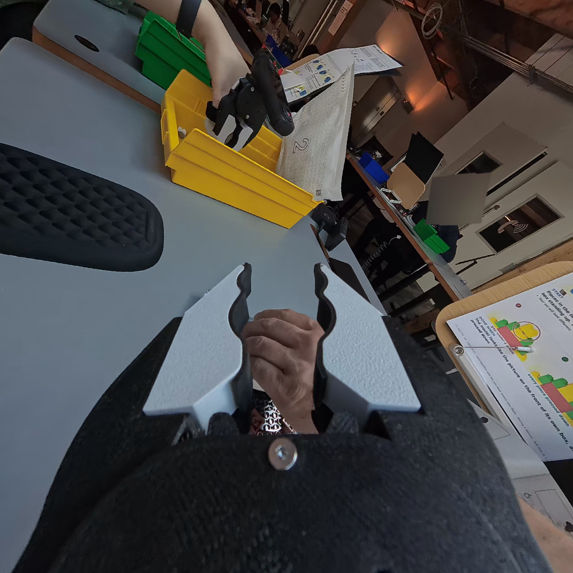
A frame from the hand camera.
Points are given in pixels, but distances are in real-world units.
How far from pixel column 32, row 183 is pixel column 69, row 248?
Close to 0.080 m.

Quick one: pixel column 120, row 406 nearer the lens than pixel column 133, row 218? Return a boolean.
True

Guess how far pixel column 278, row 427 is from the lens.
Approximately 0.252 m.

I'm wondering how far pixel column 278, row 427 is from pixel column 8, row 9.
Around 1.117 m.

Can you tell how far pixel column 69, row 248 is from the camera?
Estimated at 0.222 m.

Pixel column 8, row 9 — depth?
Estimated at 0.589 m.

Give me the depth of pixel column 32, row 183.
That's 0.233 m.

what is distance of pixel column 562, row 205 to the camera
It's 3.267 m away.

